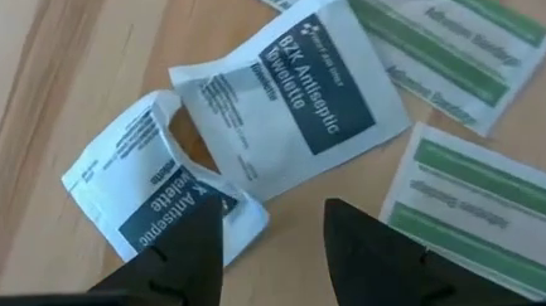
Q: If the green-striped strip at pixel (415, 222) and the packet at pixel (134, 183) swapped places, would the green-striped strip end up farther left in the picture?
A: yes
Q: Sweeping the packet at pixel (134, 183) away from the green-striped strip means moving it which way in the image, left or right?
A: left
